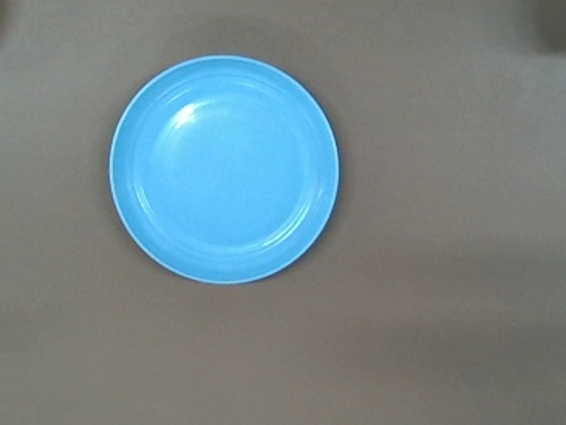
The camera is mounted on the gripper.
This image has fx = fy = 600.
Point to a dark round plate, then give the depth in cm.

I can't see the dark round plate here.

